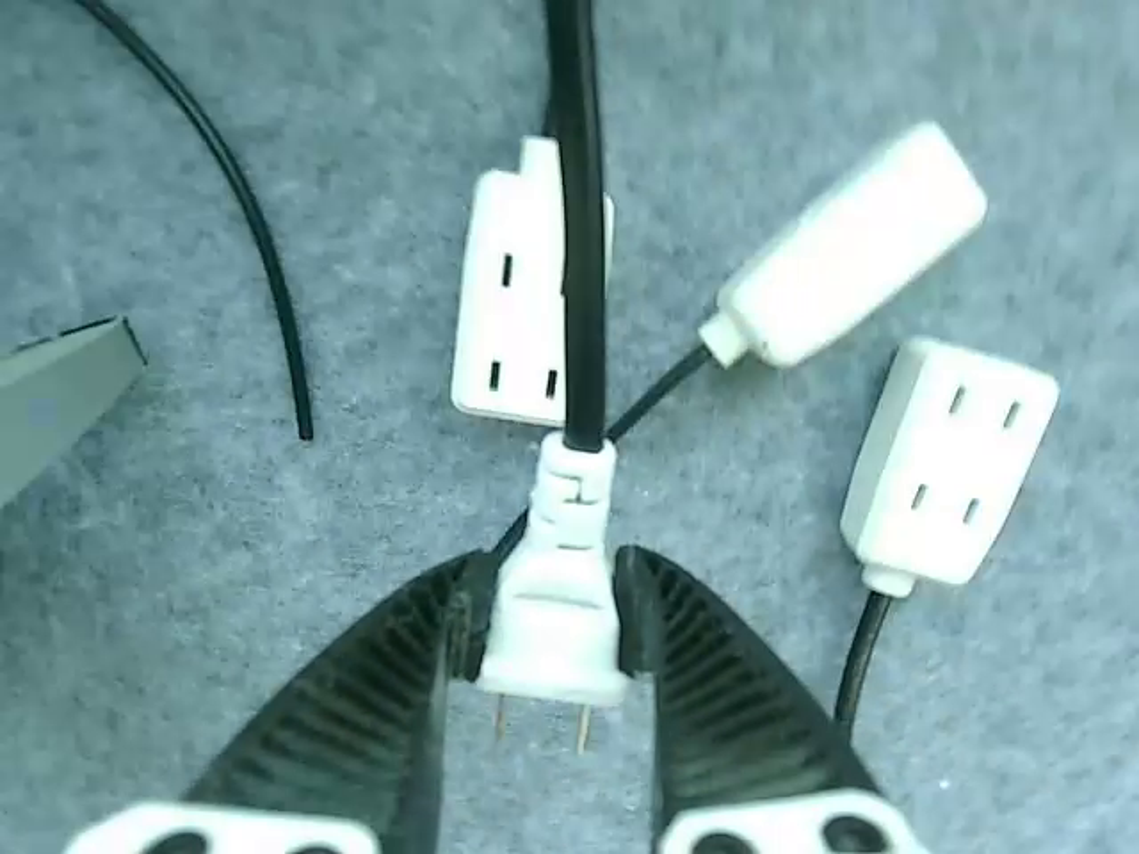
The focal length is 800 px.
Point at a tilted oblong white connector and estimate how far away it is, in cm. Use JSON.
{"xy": [853, 239], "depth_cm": 15.1}
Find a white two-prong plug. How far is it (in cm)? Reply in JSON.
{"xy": [554, 632], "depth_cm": 11.7}
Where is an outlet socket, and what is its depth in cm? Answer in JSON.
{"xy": [516, 292], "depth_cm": 16.2}
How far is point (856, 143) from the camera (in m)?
0.17
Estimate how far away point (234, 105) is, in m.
0.17
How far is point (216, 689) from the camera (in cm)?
20.9
